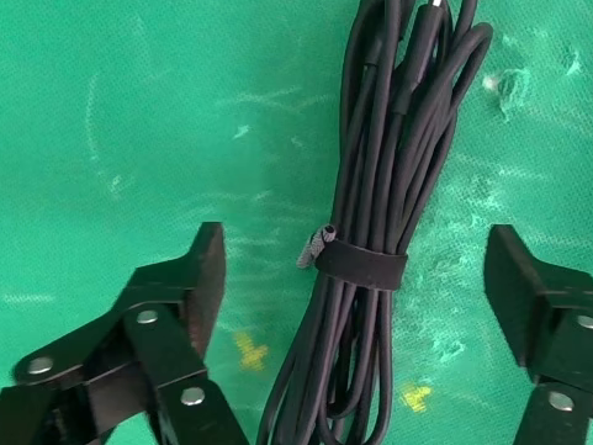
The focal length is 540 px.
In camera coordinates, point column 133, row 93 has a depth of 7in.
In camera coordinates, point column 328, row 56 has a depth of 7in.
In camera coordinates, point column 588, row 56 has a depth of 7in.
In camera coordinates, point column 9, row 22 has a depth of 7in.
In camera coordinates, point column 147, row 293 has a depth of 5in.
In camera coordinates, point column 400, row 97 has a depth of 6in.
